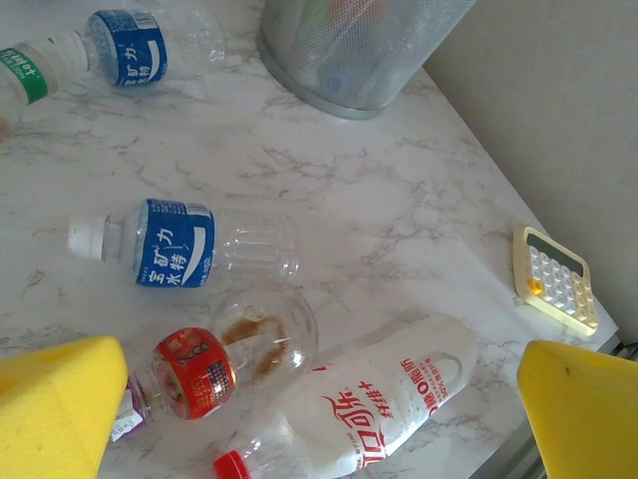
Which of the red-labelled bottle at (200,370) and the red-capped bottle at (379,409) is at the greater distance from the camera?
The red-capped bottle
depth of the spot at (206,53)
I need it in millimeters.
416 mm
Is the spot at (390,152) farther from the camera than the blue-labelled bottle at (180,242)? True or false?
True
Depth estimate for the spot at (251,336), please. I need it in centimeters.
31.3 cm
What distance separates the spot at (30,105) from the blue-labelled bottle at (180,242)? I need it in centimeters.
20.9 cm
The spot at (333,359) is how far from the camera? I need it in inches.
12.4 in
